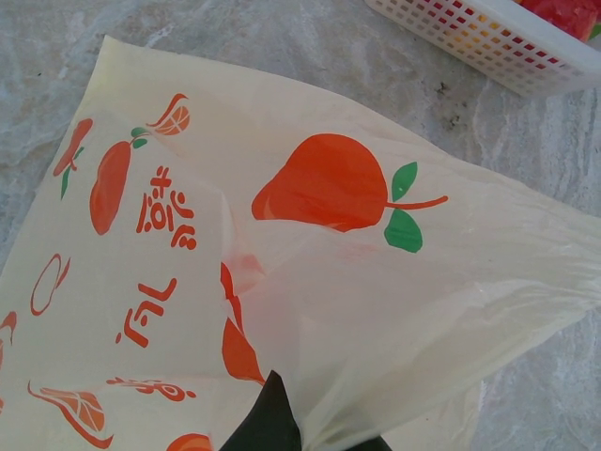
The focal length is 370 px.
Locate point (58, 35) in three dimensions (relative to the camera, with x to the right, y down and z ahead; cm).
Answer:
(-19.8, -15.8, 30.0)

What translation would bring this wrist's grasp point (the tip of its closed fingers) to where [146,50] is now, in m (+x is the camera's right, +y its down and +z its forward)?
(-0.127, -0.178, 0.204)

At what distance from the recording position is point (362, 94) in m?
0.329

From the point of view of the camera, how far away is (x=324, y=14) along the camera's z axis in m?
0.332

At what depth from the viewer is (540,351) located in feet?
1.068

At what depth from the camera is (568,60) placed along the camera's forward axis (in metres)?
0.243

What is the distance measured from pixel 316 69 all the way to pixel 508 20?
0.492 feet

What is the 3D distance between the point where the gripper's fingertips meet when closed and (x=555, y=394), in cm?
34.2

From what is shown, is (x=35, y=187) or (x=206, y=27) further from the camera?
(x=206, y=27)

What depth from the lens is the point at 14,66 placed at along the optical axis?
11.51 inches

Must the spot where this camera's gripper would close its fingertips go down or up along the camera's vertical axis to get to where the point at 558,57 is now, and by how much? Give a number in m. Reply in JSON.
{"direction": "up", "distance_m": 0.157}

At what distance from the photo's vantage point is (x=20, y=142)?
287mm

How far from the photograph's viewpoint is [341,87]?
0.327 m

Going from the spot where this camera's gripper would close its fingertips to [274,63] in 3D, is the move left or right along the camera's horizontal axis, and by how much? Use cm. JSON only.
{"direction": "left", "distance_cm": 2.3}

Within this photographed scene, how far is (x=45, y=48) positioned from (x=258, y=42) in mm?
174

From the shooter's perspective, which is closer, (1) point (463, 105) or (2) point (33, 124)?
(2) point (33, 124)

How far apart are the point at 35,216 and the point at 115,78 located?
123mm

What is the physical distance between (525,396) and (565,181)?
20.2 centimetres

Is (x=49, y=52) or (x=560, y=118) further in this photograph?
(x=560, y=118)

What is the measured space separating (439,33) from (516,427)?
0.346m

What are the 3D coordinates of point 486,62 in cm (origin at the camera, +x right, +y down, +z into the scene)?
(16.6, -14.5, 32.2)

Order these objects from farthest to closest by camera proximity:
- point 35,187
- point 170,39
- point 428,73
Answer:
1. point 428,73
2. point 170,39
3. point 35,187

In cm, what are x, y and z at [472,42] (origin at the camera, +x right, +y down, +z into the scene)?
(14.3, -15.2, 30.1)

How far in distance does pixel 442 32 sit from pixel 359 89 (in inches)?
3.22

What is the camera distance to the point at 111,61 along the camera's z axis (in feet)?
0.971

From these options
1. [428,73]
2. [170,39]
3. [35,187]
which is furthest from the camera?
[428,73]

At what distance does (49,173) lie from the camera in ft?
0.928
